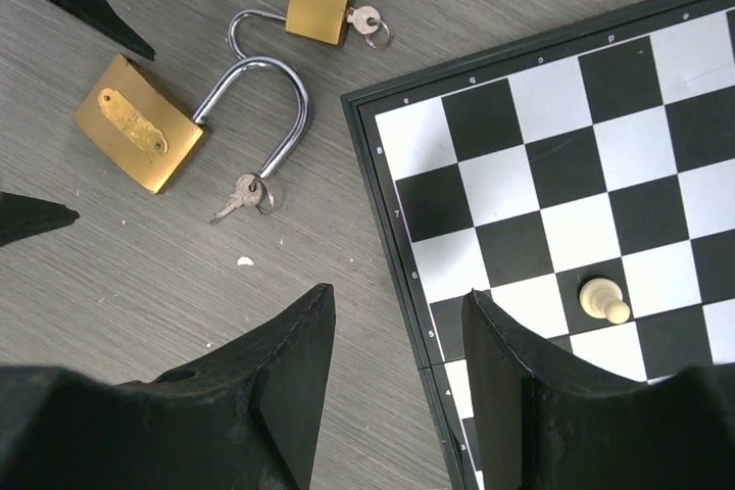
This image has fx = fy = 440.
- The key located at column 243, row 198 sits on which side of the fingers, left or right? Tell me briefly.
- Pretty sure it's left.
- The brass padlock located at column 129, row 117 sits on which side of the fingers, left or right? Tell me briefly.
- Pretty sure it's left.
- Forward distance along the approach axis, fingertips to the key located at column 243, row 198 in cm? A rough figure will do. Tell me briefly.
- Still 11 centimetres.
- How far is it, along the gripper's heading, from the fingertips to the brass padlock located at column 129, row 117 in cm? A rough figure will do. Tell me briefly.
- Roughly 13 centimetres.
